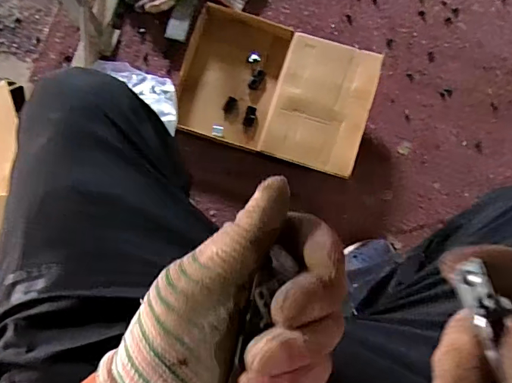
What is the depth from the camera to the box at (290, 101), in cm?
87.7
